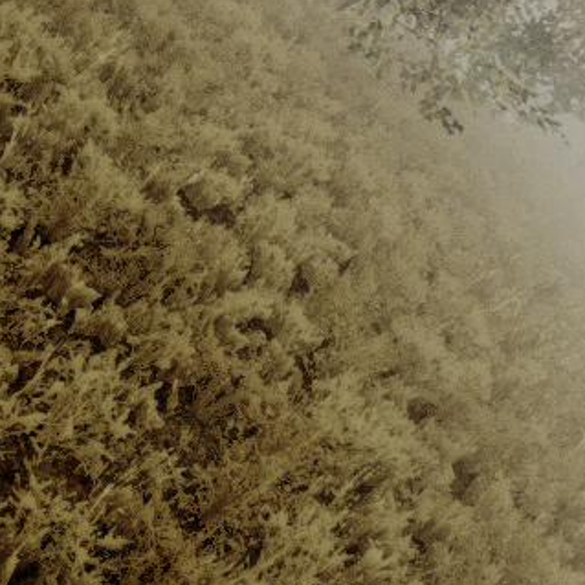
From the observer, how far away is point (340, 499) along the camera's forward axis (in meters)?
4.60

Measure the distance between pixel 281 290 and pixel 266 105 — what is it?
2575 millimetres

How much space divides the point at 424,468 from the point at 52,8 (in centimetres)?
514

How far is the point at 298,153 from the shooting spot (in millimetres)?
6489

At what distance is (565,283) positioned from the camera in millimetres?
12449

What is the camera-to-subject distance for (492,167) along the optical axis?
1368 centimetres

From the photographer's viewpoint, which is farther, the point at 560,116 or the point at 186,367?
the point at 560,116

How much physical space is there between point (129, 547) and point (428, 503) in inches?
88.0

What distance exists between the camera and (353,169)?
284 inches

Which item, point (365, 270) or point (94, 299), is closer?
point (94, 299)

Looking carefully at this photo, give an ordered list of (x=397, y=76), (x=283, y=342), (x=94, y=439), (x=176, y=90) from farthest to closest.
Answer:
1. (x=397, y=76)
2. (x=176, y=90)
3. (x=283, y=342)
4. (x=94, y=439)

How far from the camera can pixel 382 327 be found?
6.44m

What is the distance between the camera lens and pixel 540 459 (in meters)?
6.24

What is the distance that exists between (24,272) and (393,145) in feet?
20.9

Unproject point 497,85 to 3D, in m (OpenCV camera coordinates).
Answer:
(3.27, -3.30, 8.57)

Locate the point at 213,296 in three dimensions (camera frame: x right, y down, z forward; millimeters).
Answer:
(-532, -10, 4550)

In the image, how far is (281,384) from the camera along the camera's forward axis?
14.9 feet

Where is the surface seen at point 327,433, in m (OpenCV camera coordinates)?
(0.27, 0.91, 4.15)

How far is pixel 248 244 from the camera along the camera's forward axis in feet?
17.0

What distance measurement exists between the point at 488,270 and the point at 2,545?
6.68 metres

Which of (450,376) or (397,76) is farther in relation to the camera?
(397,76)

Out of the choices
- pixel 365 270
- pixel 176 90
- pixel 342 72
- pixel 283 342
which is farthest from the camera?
pixel 342 72

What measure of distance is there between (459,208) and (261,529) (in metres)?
7.65
